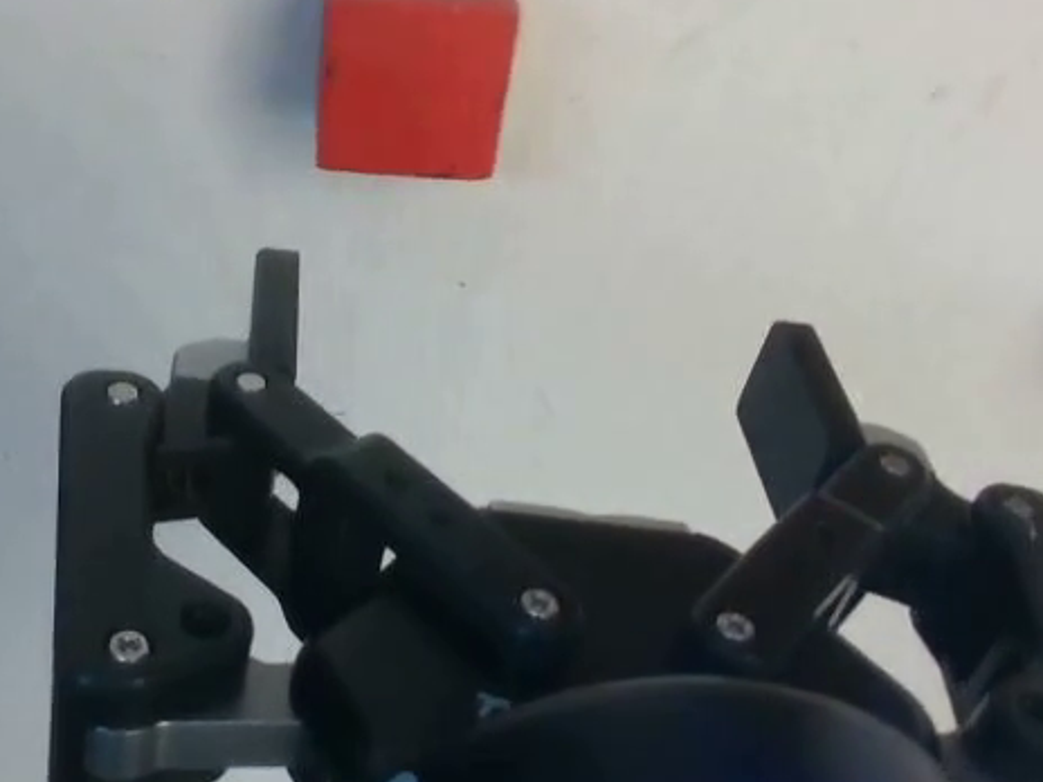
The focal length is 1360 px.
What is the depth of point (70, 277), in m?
0.458
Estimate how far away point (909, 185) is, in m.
0.443
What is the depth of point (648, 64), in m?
0.416
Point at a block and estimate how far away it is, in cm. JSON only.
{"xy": [421, 21], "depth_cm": 35.5}
